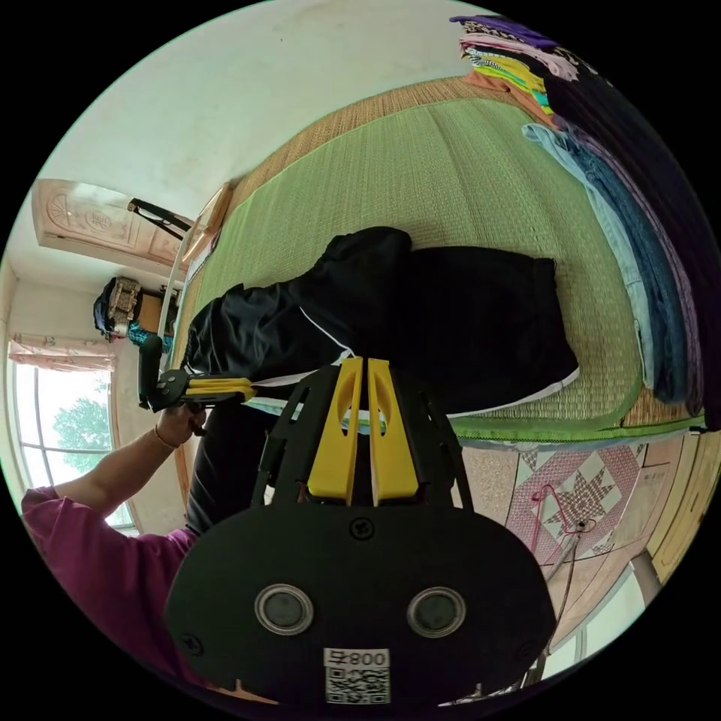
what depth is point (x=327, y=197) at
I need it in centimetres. 36.0cm.
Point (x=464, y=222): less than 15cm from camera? no
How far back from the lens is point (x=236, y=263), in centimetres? The camera is 52.4cm from point (x=236, y=263).
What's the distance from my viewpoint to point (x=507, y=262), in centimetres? I'd estimate 18.9cm.
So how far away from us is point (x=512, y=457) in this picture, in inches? It's 23.5in away.
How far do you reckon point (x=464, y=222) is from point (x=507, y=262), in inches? They're about 3.4in apart.
